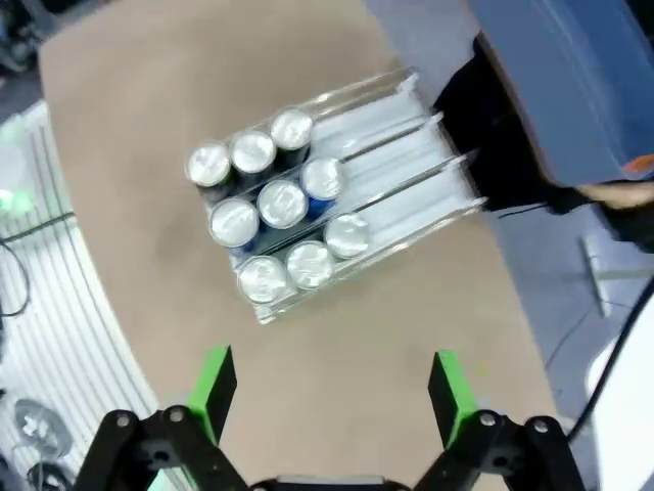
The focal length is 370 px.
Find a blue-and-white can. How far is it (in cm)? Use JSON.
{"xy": [321, 176], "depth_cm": 39.7}
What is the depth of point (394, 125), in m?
0.56
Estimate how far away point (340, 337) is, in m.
0.53
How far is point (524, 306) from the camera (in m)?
1.58
